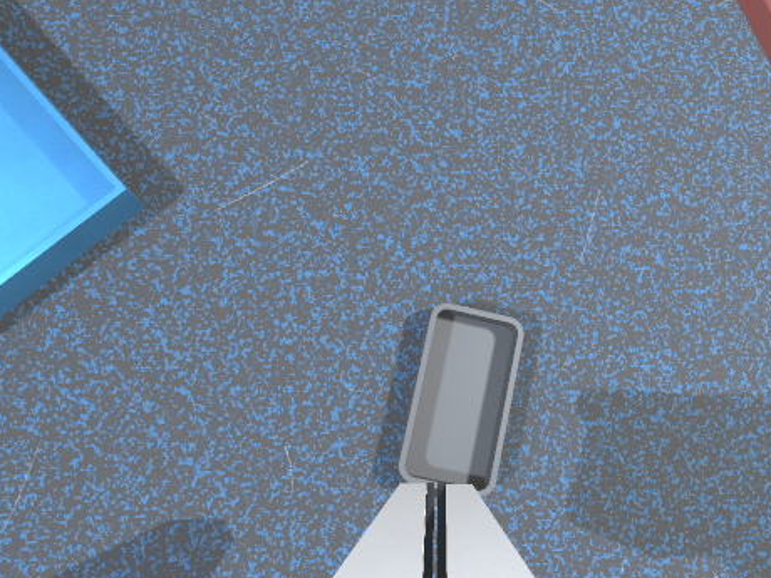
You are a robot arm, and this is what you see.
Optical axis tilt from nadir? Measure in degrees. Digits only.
10
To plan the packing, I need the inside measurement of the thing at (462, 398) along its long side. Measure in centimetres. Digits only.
6.0
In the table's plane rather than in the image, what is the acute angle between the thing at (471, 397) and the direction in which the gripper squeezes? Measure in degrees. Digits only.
79
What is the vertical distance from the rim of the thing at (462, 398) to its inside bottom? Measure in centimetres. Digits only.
1.1
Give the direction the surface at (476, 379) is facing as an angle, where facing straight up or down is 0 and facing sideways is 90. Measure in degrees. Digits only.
0
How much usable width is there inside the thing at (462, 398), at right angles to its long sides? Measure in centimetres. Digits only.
3.0
